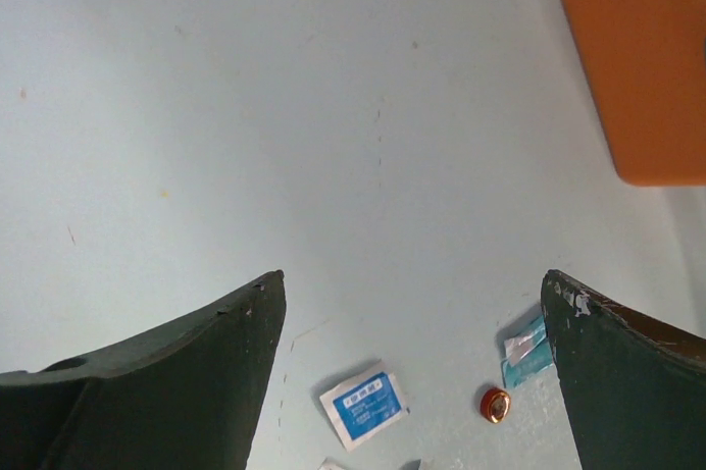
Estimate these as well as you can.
Question: is the white-and-blue pack at column 363, row 404 thinner than 20mm across
(yes/no)
Answer: no

Question: Compute the depth of the white-and-blue pack at column 363, row 404 in camera coordinates. [mm] Digits only.
Answer: 287

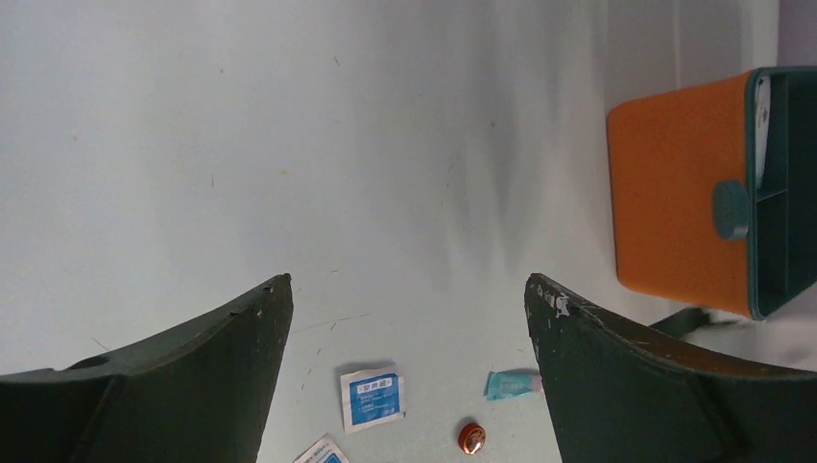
Question: Compute the depth of the white-and-blue pack at column 373, row 395 in camera coordinates. [mm] Digits only.
Answer: 313

